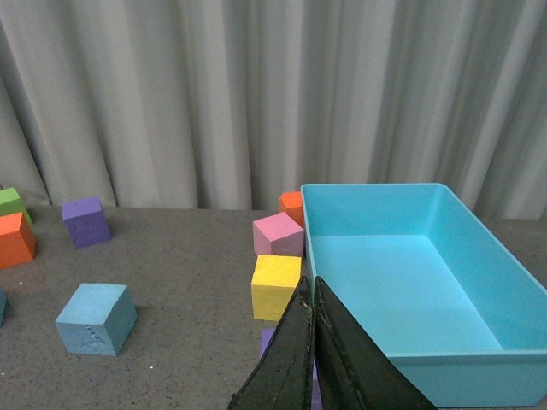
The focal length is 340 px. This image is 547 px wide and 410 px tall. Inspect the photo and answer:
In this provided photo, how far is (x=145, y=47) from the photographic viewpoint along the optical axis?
537mm

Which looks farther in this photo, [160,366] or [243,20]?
[243,20]

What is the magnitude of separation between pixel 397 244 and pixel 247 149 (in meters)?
0.323

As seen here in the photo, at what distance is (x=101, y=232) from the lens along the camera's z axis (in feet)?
1.956

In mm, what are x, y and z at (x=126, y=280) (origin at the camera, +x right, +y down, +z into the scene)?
(-225, 109, 519)

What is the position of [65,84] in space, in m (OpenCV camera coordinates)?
(-0.357, -0.213, 0.578)

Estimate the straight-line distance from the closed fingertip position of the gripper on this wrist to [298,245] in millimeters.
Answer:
430

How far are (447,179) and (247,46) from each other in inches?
18.38

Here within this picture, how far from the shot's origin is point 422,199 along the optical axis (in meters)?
0.580

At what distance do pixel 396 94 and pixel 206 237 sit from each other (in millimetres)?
431

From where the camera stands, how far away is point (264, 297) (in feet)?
1.395

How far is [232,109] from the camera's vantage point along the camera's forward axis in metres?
0.591

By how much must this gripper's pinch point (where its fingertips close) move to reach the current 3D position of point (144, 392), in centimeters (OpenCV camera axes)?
(-14.8, 17.7, 26.6)

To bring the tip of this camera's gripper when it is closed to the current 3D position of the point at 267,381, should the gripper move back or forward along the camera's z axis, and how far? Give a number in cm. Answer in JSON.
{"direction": "back", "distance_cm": 3.8}

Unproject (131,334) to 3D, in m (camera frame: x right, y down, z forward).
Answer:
(-0.182, 0.160, 0.432)

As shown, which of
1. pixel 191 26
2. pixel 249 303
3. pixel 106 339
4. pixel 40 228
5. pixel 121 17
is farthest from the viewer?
pixel 40 228

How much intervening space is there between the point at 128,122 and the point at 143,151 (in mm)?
58

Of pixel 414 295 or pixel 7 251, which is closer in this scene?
pixel 414 295

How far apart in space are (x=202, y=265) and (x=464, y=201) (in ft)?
1.718

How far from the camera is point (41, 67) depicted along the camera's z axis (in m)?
0.556

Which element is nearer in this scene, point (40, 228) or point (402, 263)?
point (402, 263)

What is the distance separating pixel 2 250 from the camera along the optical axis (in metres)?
0.529

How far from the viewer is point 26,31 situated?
20.75 inches

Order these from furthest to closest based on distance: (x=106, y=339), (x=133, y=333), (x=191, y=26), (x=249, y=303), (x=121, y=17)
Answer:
(x=191, y=26) > (x=121, y=17) > (x=249, y=303) > (x=133, y=333) > (x=106, y=339)

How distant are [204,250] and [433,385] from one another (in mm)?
387

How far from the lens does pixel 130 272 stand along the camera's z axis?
21.02 inches

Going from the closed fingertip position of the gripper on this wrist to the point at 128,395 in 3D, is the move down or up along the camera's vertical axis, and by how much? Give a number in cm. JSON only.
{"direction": "down", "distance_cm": 17.8}
